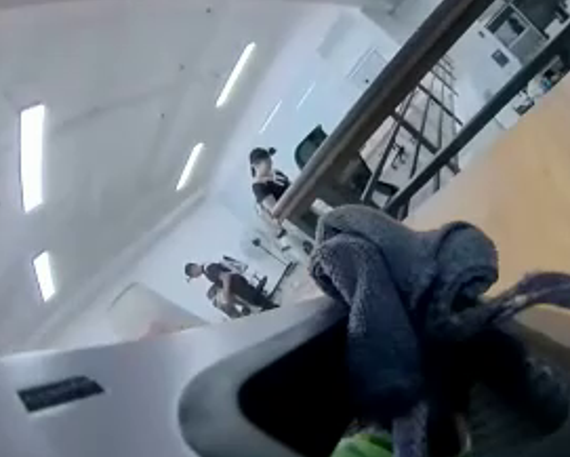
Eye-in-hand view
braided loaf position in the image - not in frame
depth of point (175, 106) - 513.6 cm
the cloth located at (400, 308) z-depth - 8.0 cm
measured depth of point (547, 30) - 417.7 cm
